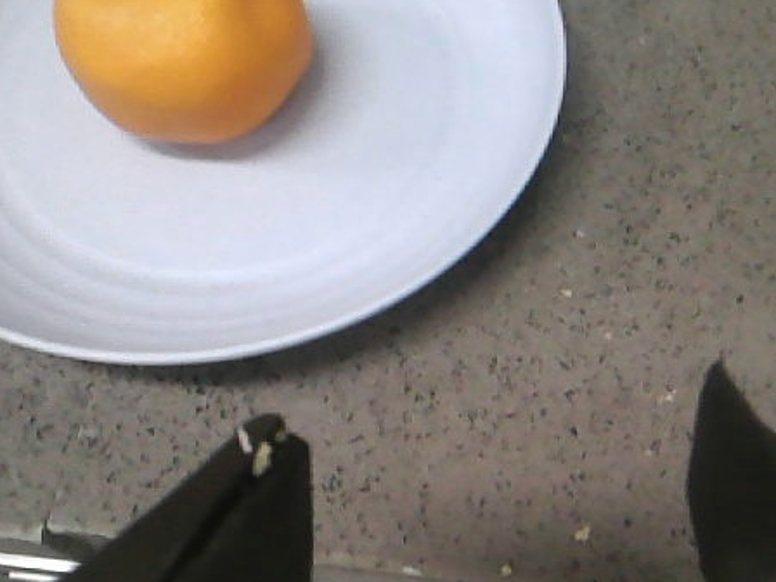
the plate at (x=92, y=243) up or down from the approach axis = Down
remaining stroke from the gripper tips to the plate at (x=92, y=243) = 15.0 cm
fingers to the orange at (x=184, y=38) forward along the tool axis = 14.5 cm
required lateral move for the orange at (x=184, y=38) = Left
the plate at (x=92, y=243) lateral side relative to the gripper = Left
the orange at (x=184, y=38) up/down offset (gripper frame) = 3.8 cm up
